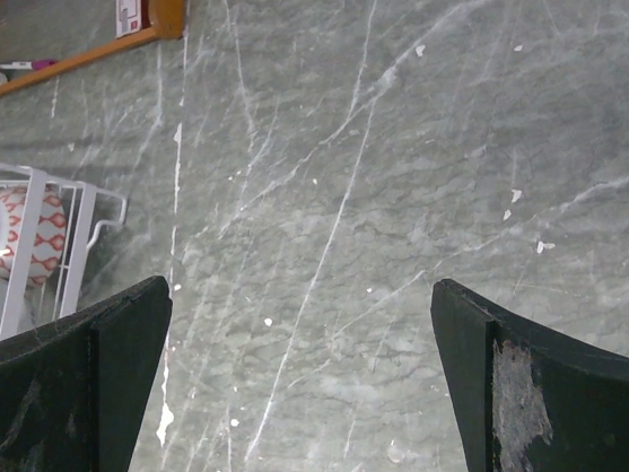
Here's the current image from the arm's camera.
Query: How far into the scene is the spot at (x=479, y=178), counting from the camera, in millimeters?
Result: 334 mm
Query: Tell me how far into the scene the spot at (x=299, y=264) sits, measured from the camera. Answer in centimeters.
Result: 38.9 cm
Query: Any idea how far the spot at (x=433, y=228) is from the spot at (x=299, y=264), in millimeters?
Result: 118 mm
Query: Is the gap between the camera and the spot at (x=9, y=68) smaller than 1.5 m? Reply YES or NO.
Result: YES
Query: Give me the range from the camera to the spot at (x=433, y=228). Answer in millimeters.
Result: 343 mm
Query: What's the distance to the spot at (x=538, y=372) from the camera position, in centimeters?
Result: 8.1 cm
